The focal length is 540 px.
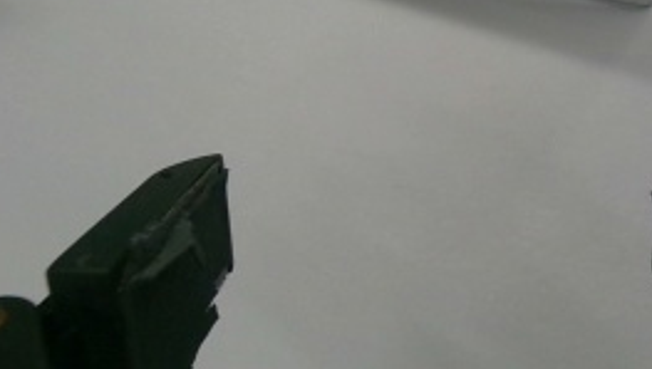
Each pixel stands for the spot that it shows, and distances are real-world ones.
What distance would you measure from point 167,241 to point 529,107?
0.17 metres

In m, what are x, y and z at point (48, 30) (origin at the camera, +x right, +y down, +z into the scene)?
(-0.148, -0.083, 0.305)

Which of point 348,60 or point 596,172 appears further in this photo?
point 348,60

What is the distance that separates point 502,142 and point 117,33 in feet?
0.68

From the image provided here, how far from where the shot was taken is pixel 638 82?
0.20m

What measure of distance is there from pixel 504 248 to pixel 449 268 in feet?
0.07

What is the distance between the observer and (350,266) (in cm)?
18.7

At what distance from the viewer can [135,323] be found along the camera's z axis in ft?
0.23

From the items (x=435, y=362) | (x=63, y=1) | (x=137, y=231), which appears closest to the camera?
(x=137, y=231)

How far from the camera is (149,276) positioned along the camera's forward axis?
2.83 inches

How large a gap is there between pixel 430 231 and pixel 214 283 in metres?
0.11

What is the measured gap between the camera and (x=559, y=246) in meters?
0.17

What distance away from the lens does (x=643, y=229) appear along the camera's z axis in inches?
6.66

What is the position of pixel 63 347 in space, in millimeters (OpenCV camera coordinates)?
(-31, 19, 70)

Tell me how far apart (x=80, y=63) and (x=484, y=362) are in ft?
0.78

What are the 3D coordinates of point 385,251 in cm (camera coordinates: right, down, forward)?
(2.1, 2.3, 18.7)

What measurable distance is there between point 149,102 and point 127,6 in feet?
0.27

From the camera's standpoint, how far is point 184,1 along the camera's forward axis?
29.6cm

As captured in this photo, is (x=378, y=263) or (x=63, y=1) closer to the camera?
(x=378, y=263)

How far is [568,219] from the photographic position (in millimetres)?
177

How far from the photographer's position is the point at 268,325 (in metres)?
0.18

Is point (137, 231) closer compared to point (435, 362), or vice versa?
point (137, 231)

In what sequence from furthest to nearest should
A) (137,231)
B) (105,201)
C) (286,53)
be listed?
(286,53) → (105,201) → (137,231)
